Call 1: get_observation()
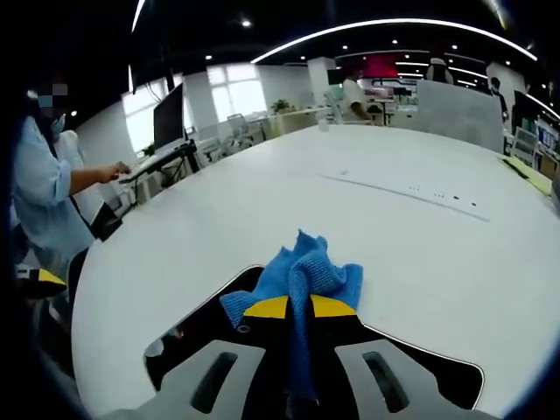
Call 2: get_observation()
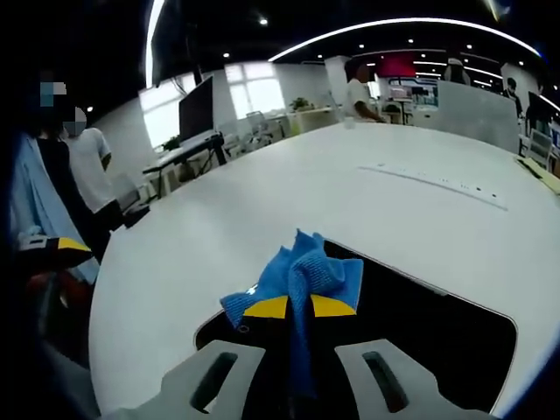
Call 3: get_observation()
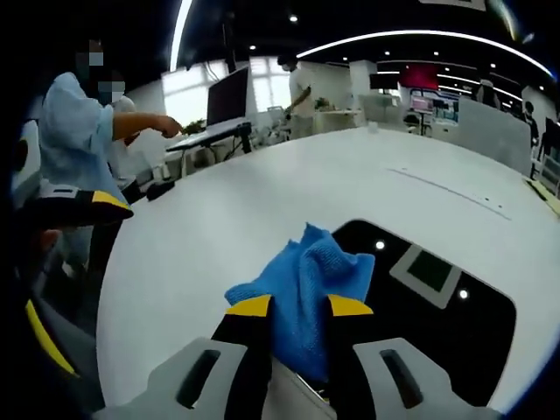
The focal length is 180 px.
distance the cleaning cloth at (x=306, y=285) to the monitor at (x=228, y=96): 32.2 in.
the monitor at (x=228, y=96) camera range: 25.4 in.
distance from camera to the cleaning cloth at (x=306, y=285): 4.4 in.
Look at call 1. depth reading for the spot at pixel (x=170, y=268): 7.6 in.
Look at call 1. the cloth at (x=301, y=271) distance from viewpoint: 4.6 in.
